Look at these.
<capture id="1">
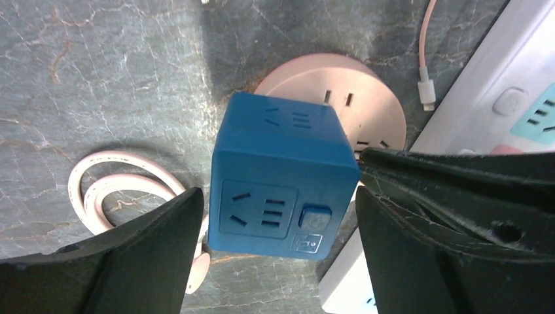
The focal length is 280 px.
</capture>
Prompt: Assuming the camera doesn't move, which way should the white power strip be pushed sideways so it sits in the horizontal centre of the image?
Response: left

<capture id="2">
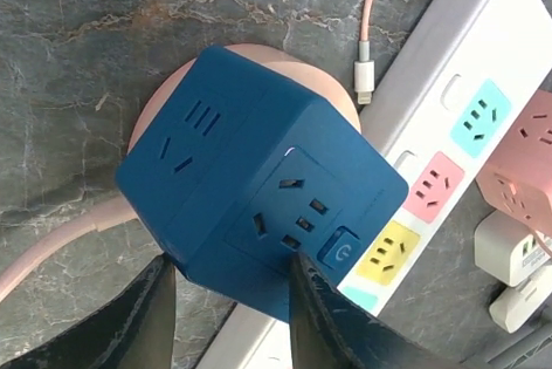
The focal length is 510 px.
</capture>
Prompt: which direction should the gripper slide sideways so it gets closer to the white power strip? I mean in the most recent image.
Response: right

